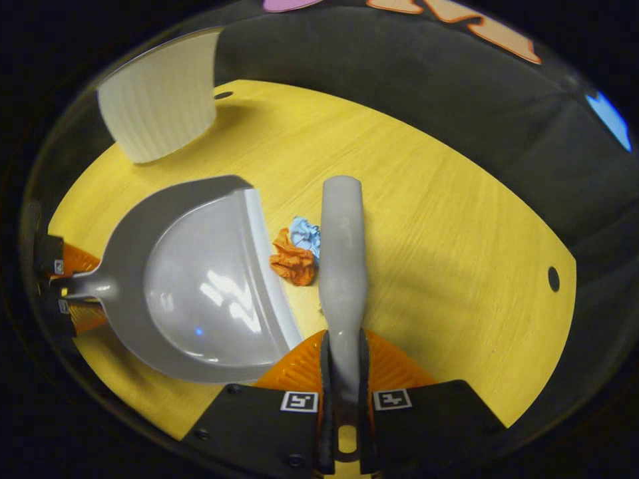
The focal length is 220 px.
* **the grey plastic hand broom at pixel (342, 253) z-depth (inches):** 5.1
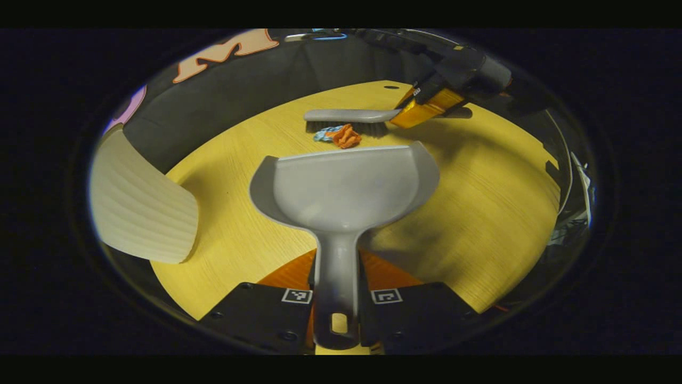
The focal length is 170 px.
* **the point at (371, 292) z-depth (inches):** 2.8
